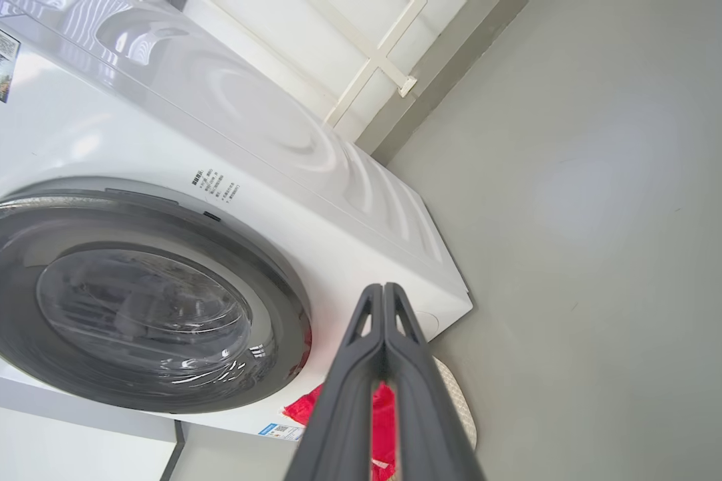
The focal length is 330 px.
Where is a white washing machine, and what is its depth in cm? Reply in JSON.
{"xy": [175, 226], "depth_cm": 36.3}
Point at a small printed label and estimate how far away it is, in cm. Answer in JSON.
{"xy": [210, 181], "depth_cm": 38.2}
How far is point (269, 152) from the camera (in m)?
0.455
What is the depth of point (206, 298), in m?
0.526
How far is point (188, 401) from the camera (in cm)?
58.5
